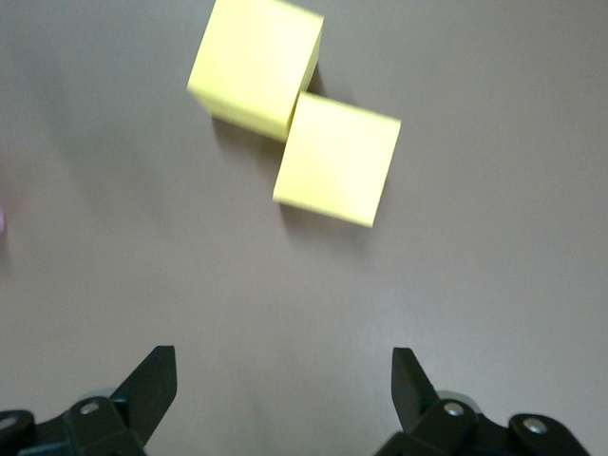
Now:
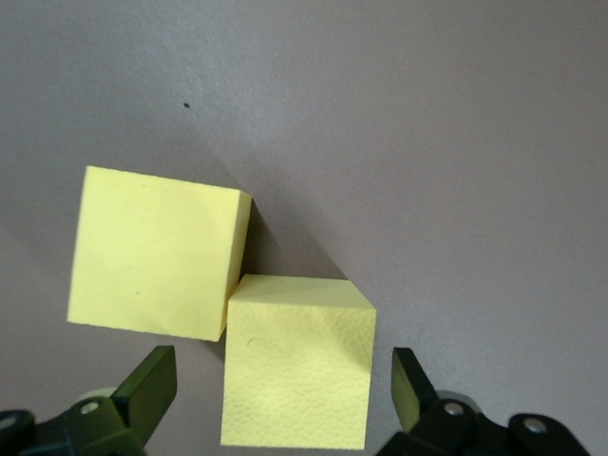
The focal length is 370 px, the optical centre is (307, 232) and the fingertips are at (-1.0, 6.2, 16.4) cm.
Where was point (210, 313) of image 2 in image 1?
[287, 95]
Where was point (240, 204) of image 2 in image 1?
[322, 30]
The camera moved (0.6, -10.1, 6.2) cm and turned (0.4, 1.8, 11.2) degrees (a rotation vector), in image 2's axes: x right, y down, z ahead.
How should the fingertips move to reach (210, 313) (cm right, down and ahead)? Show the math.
Match in image 1: (287, 95)
Lens distortion: small
With the camera's turn undone = (287, 95) rotated by (-0.4, -1.8, -11.2) degrees = (249, 105)
Disparity in y = 105 − 313 = -208 px
Pixels from centre = 105 − 232 = -127 px
Depth = (focal length × move down − pixels from centre × move ahead) ÷ disparity = (370 × (-10.1) − (-127) × 6.2) ÷ (-208) = (-3737 − (-787.4)) ÷ (-208) = -2949.6 ÷ (-208) = 14.2 cm
Right of the camera = (x − centre x) × depth ÷ focal length = (210 − 307) × 14.2 ÷ 370 = -3.7 cm
Down from the camera = (y − centre y) × depth ÷ focal length = (313 − 232) × 14.2 ÷ 370 = 3.1 cm
From the fingertips = (right, down, depth) − fingertips = (-3.7, 3.1, 14.2) − (-1.0, 6.2, 16.4) = (-2.7, -3.1, -2.2) cm
Between the fingers? no
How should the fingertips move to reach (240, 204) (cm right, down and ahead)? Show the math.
Match in image 1: (322, 30)
Lens distortion: small
With the camera's turn undone = (322, 30) rotated by (-0.4, -1.8, -11.2) degrees = (271, 35)
Disparity in y = 35 − 204 = -169 px
Pixels from centre = 35 − 232 = -197 px
Depth = (focal length × move down − pixels from centre × move ahead) ÷ disparity = (370 × (-10.1) − (-197) × 6.2) ÷ (-169) = (-3737 − (-1221.4)) ÷ (-169) = -2515.6 ÷ (-169) = 14.9 cm
Right of the camera = (x − centre x) × depth ÷ focal length = (240 − 307) × 14.9 ÷ 370 = -2.7 cm
Down from the camera = (y − centre y) × depth ÷ focal length = (204 − 232) × 14.9 ÷ 370 = -1.1 cm
From the fingertips = (right, down, depth) − fingertips = (-2.7, -1.1, 14.9) − (-1.0, 6.2, 16.4) = (-1.7, -7.3, -1.5) cm
Between the fingers? no
